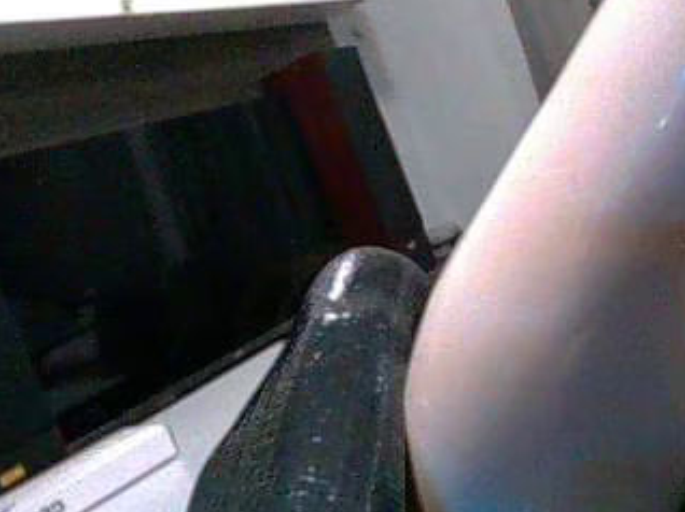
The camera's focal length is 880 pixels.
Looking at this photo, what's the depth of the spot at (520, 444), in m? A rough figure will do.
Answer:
About 0.06 m.
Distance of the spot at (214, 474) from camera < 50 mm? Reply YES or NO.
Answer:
NO.
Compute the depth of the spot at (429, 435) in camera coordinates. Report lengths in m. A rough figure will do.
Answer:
About 0.07 m.
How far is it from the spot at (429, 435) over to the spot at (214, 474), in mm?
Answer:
About 17 mm.
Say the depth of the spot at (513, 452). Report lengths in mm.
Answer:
About 61 mm.
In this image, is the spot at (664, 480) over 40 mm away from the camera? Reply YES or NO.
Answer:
YES.
